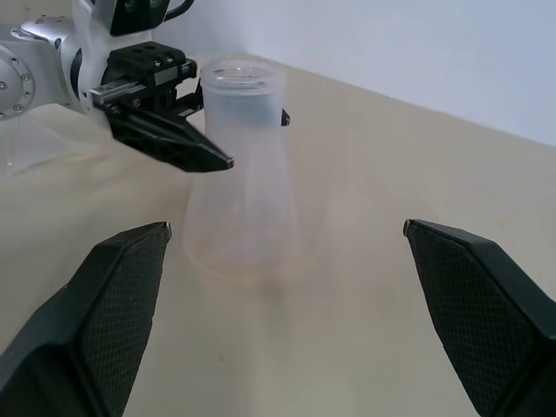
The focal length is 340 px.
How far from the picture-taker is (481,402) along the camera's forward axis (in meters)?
0.067

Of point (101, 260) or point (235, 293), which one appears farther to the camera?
point (235, 293)

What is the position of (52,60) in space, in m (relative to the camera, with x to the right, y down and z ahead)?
(-0.147, -0.098, 0.225)

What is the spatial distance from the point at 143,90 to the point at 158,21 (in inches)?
2.36

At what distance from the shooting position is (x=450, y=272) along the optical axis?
7.8cm

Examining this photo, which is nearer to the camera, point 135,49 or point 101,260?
point 101,260

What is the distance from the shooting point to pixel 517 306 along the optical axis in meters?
0.059

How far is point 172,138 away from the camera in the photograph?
7.09 inches

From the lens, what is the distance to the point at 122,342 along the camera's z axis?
69mm

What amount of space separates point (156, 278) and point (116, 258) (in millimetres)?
22

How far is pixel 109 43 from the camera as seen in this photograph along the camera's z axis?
0.200 meters

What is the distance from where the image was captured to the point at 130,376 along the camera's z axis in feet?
0.240

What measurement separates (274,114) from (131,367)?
161mm

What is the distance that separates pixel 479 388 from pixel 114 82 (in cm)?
21.7

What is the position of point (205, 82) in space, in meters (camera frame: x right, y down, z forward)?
(-0.039, -0.072, 0.196)

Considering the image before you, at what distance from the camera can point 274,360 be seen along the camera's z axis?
0.205m

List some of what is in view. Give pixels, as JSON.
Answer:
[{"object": "bottle", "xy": [241, 173]}]
